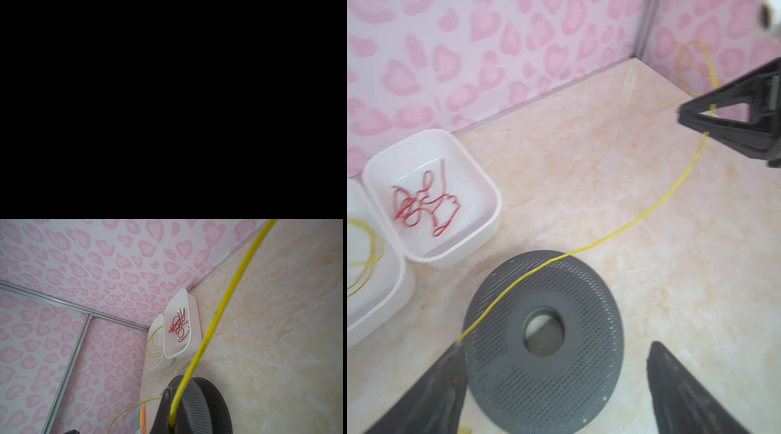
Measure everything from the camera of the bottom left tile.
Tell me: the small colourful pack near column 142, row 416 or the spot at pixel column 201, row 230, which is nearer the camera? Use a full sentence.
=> The small colourful pack near column 142, row 416 and the spot at pixel column 201, row 230 differ in depth, and the closer of them is the spot at pixel column 201, row 230.
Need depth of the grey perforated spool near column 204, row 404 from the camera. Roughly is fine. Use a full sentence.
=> From the lens, the grey perforated spool near column 204, row 404 is about 26 cm away.
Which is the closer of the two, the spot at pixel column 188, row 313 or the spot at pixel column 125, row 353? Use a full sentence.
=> Of the spot at pixel column 188, row 313 and the spot at pixel column 125, row 353, the one in front from the camera's view is the spot at pixel column 188, row 313.
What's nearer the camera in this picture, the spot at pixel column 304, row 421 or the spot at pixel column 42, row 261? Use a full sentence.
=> Of the spot at pixel column 304, row 421 and the spot at pixel column 42, row 261, the shallower in depth is the spot at pixel column 304, row 421.
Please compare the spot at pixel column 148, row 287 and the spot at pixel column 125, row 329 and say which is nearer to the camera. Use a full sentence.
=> Of the spot at pixel column 148, row 287 and the spot at pixel column 125, row 329, the camera is closer to the spot at pixel column 148, row 287.
